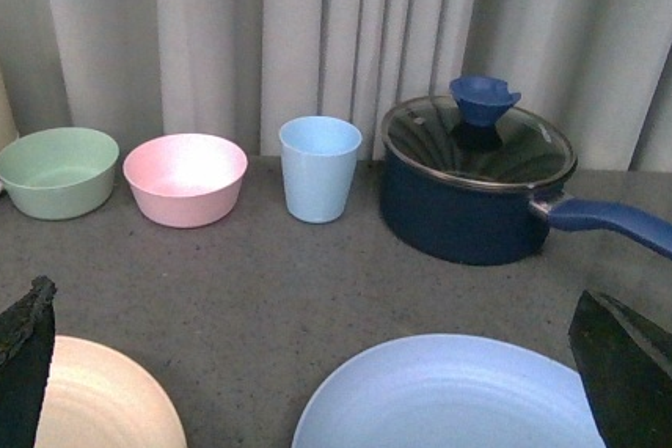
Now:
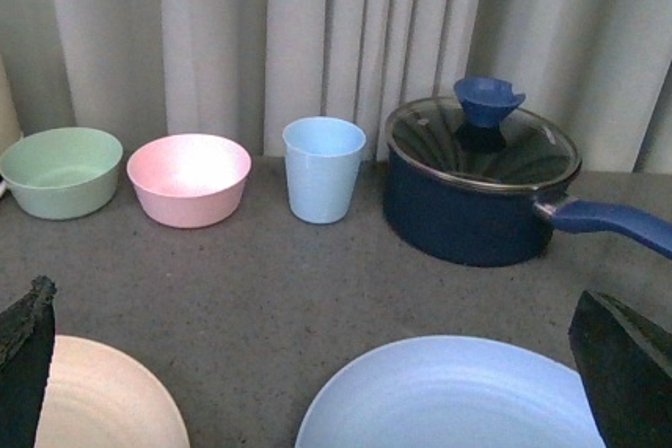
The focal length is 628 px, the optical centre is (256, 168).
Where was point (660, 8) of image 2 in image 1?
[655, 6]
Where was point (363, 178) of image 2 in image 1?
[359, 177]
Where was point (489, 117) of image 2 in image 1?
[484, 115]
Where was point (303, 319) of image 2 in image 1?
[300, 319]
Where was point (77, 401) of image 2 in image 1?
[75, 401]
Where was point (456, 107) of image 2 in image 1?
[451, 106]
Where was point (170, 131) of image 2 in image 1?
[166, 130]
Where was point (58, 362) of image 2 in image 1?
[56, 362]
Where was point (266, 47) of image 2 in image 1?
[262, 47]
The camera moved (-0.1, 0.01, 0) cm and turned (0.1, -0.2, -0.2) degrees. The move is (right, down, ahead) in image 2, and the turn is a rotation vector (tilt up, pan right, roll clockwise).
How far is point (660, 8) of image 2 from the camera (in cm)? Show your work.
In image 1: (655, 6)
Lens distortion: small
Corrected for the turn = (655, 6) rotated by (-0.1, 0.2, 0.2) degrees = (658, 8)
Shift in x = 658 - 660 = -2 px, too small to triangulate
Depth: about 59.0 cm
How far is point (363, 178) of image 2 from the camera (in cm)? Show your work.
In image 1: (359, 177)
Lens distortion: small
Corrected for the turn = (359, 177) rotated by (-0.1, 0.2, 0.2) degrees = (361, 178)
Shift in x = 361 - 363 = -2 px, too small to triangulate
Depth: about 65.7 cm
